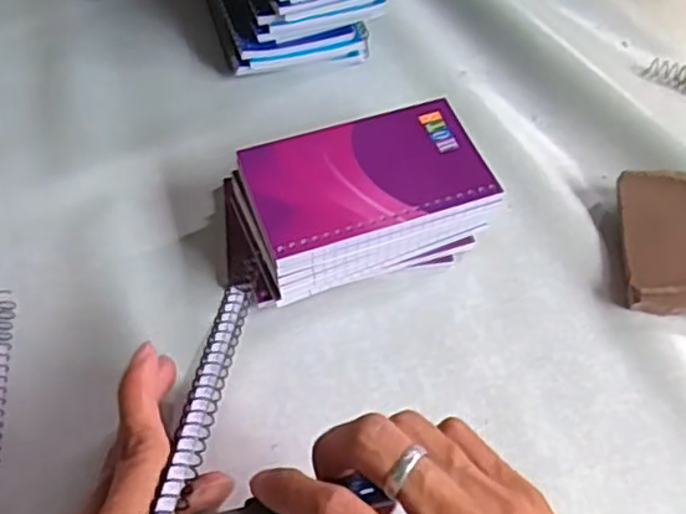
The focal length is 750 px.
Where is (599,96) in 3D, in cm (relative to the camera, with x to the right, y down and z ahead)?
(17.2, -10.8, 49.9)

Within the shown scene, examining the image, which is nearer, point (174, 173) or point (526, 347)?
point (526, 347)

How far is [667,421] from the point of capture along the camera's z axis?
1.243 feet

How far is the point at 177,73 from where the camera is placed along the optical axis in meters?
0.529

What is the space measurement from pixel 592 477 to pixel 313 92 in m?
0.310

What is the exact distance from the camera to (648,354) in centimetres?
40.1

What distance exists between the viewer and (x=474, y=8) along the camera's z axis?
555 mm

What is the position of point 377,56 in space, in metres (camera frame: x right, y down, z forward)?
(0.025, -0.145, 0.542)

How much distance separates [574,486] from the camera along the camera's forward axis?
0.362 m

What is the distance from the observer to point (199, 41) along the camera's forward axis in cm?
54.6

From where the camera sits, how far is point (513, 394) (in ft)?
1.274

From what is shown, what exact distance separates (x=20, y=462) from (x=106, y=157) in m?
0.202

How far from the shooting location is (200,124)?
1.649 ft

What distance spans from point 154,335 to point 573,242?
24.7 cm

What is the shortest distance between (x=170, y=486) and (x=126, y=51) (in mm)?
377

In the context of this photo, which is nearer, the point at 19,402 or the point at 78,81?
the point at 19,402

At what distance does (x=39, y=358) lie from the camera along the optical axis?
16.08 inches

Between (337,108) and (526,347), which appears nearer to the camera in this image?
(526,347)

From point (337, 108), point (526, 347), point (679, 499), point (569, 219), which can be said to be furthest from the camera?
point (337, 108)

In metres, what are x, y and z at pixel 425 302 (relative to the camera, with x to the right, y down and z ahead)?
(0.047, 0.026, 0.424)

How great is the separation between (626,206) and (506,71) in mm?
143

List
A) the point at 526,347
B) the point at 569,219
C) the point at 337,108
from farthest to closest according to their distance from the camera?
the point at 337,108
the point at 569,219
the point at 526,347

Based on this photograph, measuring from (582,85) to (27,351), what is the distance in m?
0.384
